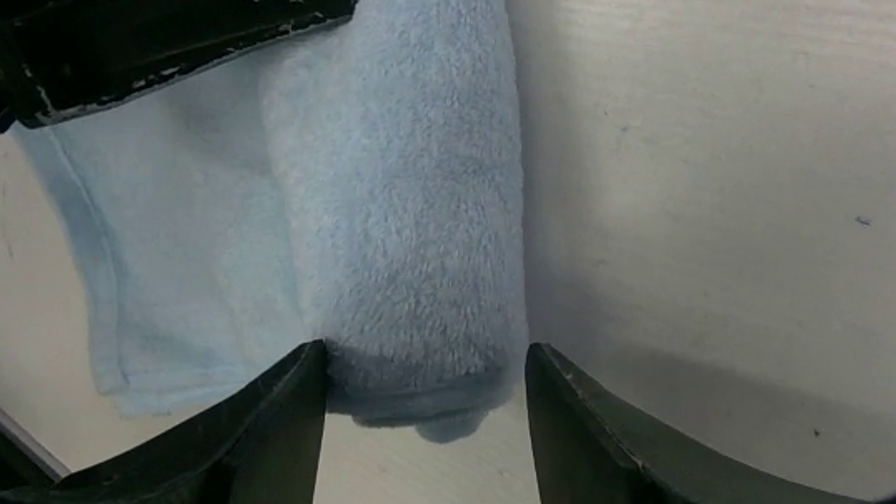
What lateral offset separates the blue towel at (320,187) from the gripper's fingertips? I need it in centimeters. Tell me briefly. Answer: 2.5 cm left, approximately.
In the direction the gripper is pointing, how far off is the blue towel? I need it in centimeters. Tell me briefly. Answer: Something like 3.5 cm.
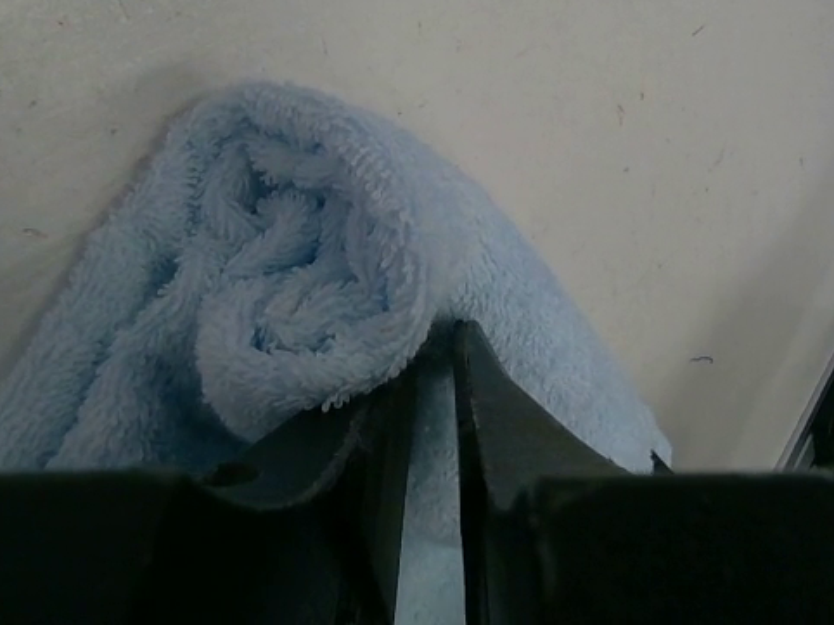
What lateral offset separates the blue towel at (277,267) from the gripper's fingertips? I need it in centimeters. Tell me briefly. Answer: 2.7 cm left, approximately.
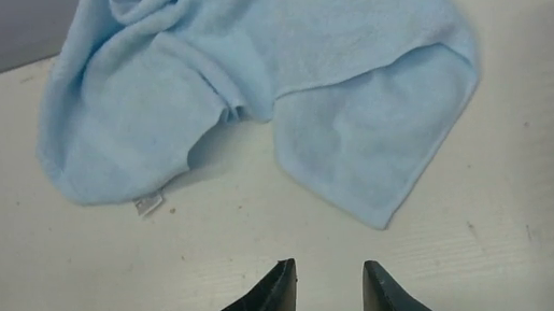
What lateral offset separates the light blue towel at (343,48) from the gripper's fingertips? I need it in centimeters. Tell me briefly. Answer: 1.0 cm right, approximately.
